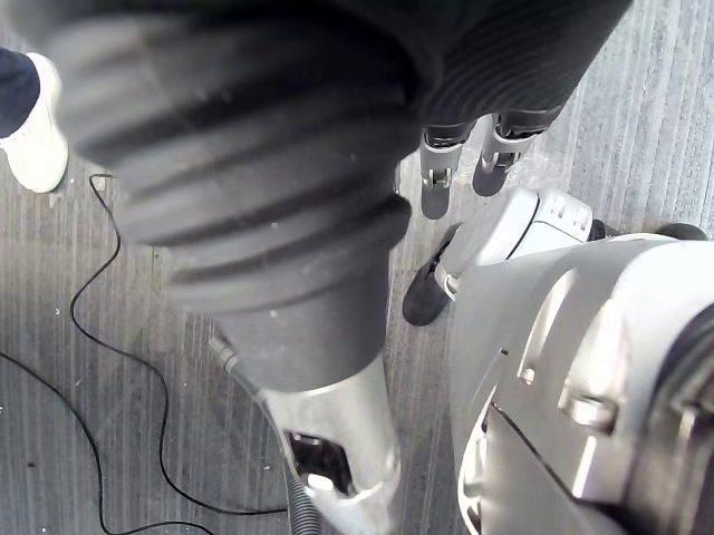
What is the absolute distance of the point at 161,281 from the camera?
694 millimetres

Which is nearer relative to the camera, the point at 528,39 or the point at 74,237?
the point at 528,39

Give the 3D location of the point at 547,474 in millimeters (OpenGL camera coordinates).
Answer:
(68, -66, -115)

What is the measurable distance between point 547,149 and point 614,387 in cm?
55.7

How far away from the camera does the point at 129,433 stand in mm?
723

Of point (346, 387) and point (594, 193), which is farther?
point (594, 193)

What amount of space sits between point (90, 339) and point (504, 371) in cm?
85.3

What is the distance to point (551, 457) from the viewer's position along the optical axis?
0.115 m

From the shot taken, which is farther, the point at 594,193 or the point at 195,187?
the point at 594,193

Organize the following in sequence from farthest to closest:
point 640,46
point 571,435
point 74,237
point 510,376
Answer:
point 74,237 → point 640,46 → point 510,376 → point 571,435

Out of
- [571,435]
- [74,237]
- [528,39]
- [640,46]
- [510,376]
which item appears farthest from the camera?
[74,237]

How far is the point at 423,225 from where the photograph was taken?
0.608 meters

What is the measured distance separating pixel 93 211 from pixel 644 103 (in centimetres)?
102.3

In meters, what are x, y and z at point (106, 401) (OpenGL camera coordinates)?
(-0.526, -0.261, -0.730)

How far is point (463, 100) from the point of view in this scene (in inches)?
3.76

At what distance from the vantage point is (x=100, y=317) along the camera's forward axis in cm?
72.1

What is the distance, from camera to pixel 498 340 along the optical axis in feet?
0.593

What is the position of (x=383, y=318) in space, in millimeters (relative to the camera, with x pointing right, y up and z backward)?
(7, -7, -67)

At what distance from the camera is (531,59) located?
3.09 inches

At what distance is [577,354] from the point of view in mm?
114

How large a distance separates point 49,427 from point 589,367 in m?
1.046

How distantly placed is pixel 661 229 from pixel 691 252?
0.576 metres

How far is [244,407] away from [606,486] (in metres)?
0.666
